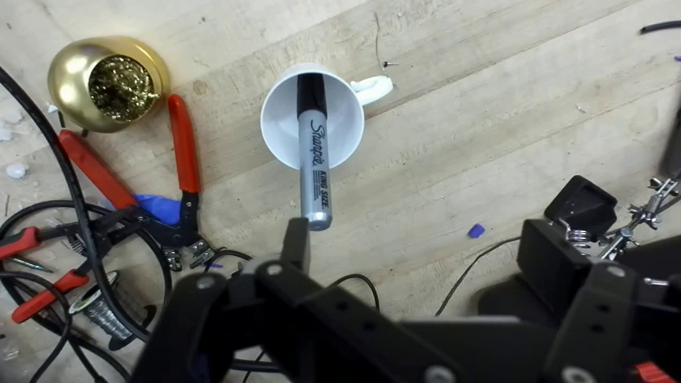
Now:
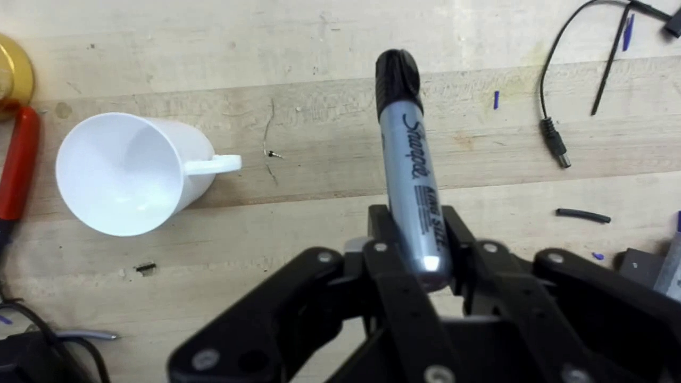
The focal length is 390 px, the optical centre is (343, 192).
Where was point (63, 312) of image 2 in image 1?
[257, 246]
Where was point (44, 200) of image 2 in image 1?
[212, 167]
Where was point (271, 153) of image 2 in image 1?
[386, 63]
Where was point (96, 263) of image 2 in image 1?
[270, 202]
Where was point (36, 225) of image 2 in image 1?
[213, 189]
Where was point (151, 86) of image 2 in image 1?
[267, 39]
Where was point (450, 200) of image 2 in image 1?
[547, 52]
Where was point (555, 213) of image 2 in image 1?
[640, 32]
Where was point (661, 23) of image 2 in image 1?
out of view
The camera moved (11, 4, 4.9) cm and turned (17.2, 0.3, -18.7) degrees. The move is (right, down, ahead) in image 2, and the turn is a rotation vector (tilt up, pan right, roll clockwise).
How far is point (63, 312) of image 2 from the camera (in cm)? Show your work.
Match in image 1: (257, 246)
Lens distortion: small
With the camera's turn undone = (257, 246) rotated by (-17.2, -0.3, 18.7) degrees = (214, 337)
Shift in x = 214 − 63 = 151 px
Pixels from centre = 214 − 343 = -129 px
Depth = (focal length × move right − pixels from centre × move ahead) / shift = (390 × 11 − (-129) × 4.9) / 151 = (4290 − (-632.1)) / 151 = 4922.1 / 151 = 32.6 cm
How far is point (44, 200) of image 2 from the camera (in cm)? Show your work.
Match in image 1: (212, 167)
Lens distortion: small
With the camera's turn undone = (212, 167) rotated by (-17.2, -0.3, 18.7) degrees = (204, 241)
Shift in x = 204 − 44 = 160 px
Pixels from centre = 204 − 343 = -139 px
Depth = (focal length × move right − pixels from centre × move ahead) / shift = (390 × 11 − (-139) × 4.9) / 160 = (4290 − (-681.1)) / 160 = 4971.1 / 160 = 31.1 cm
